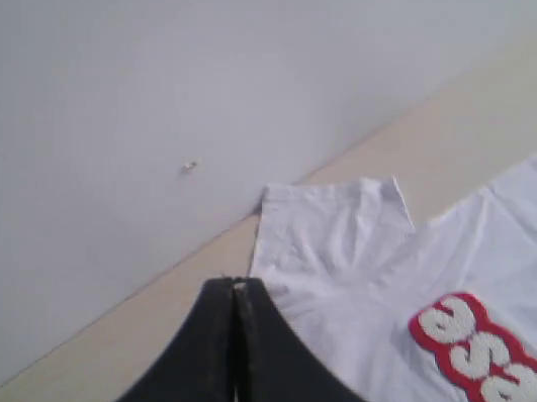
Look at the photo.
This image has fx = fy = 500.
- For alignment with the white T-shirt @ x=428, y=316, would you move the gripper left or right? Reply in plain English.
- I'm going with right.
- Which way in the onboard image, up or down, gets the tool pointing at the white T-shirt? Reply in plain English.
- It's down.
- Where is the red logo vertically relative to where my hand is pointing, in the wrist camera image (centimeters)? A rough figure will do. Reply in plain English.
- About 22 cm down.
- If the end effector travels 50 cm straight along where it's pointed, does it stop short of the red logo? (Y/N)
- N.
- Does reaching the red logo mean moving the hand left or right? Reply in plain English.
- My answer: right.
- How far forward must the end effector still travel before its fingertips come level with the white T-shirt (centimeters)? A rough figure will do. Reply in plain English.
- About 28 cm.
